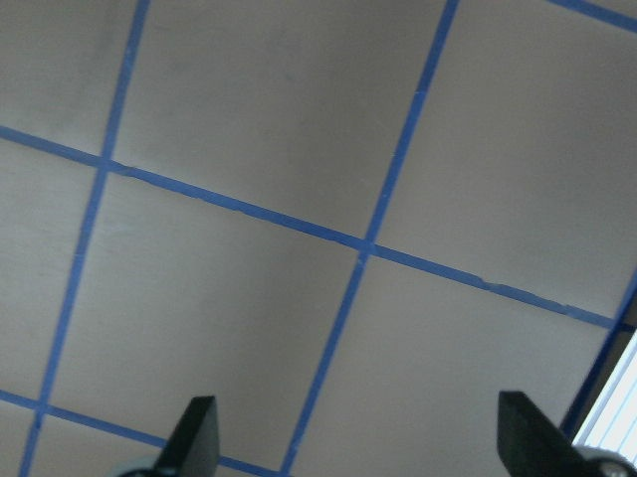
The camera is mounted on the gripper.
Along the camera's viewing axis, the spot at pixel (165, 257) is 0.410 metres out.
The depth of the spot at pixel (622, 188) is 0.396 metres.
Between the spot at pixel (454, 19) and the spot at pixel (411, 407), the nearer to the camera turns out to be the spot at pixel (454, 19).
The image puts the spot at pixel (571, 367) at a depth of 0.425 metres.
